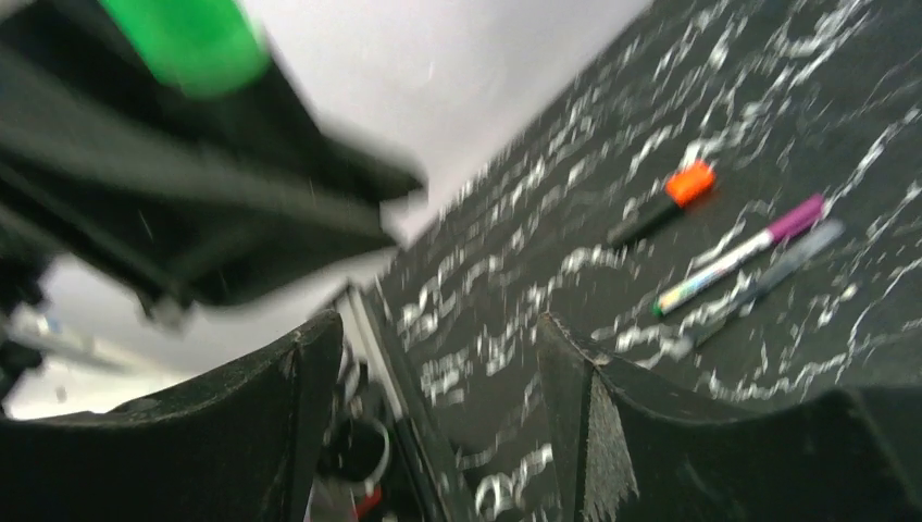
With respect to the gripper, is the orange-capped black marker at <689, 184> located on the left or on the right?
Right

Work out how far the gripper fingertips are from the green pen cap at <200, 46>.
94 mm

How far ahead of the fingertips is the purple-capped white pen at <798, 220>, measured along the gripper's pointing direction?
159 mm

